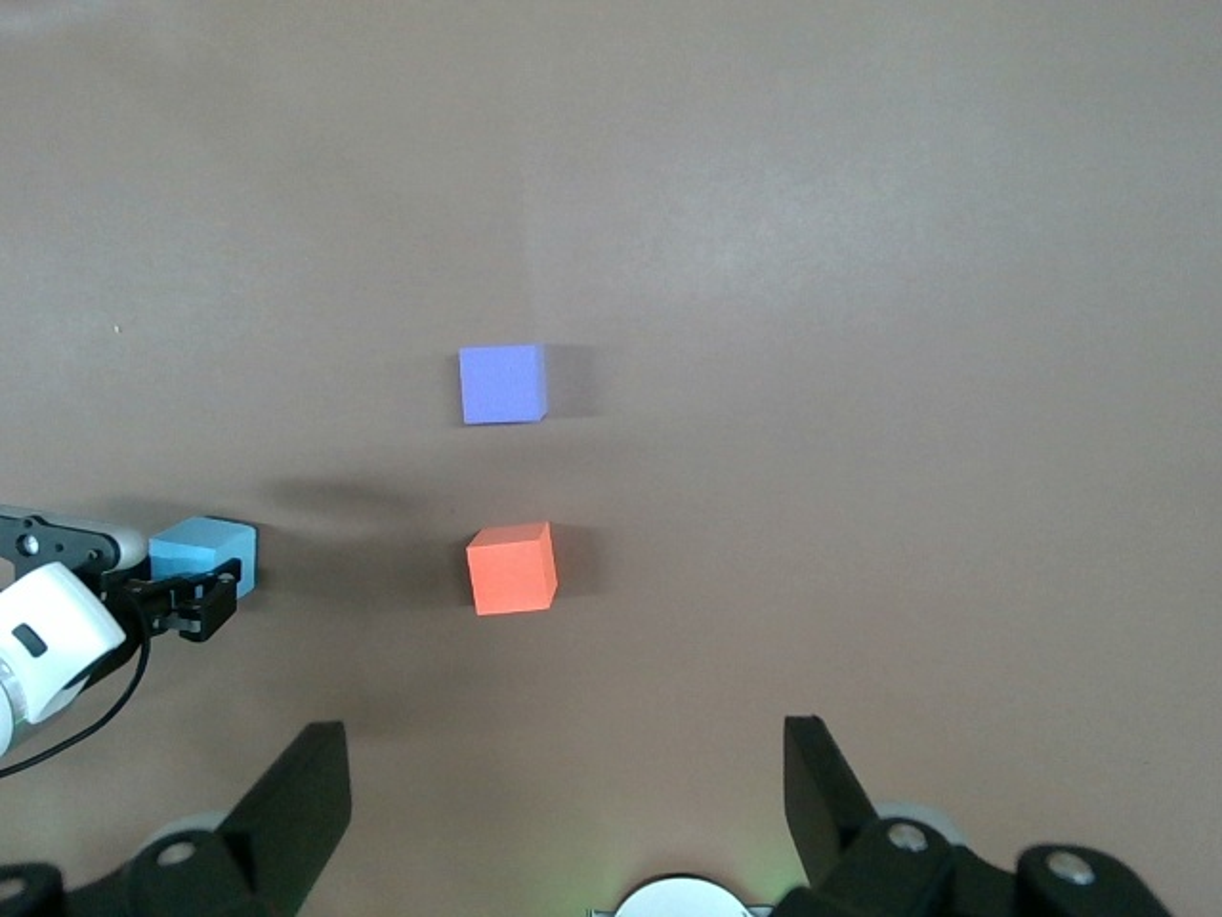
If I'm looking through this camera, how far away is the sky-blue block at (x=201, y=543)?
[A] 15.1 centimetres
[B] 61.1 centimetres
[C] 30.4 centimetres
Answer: B
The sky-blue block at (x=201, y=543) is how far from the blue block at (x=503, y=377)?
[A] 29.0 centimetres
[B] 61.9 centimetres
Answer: A
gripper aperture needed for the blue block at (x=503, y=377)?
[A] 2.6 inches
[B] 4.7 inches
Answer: A
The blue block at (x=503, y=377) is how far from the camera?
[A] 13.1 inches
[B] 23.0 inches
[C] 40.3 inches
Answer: B
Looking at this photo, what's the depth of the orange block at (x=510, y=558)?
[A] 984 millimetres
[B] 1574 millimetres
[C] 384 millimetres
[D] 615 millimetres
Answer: D
